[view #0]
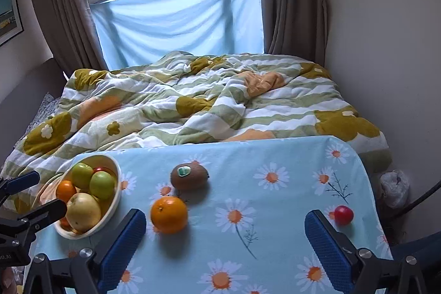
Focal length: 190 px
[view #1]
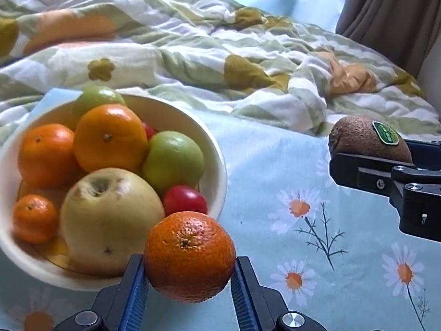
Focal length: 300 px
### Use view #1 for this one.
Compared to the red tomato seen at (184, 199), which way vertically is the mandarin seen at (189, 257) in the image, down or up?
Down.

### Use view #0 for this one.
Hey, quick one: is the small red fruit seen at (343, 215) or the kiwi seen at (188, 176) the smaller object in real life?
The small red fruit.

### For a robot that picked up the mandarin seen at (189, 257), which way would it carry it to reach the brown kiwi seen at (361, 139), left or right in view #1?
Right.

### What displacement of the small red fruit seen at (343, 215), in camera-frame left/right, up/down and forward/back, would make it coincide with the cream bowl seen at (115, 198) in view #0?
14.7 inches to the left, 0.8 inches up and 1.6 inches forward.

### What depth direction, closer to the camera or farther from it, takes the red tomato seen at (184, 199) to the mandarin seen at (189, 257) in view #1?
Closer.

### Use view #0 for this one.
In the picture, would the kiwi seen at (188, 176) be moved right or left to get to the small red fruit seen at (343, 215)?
Right.

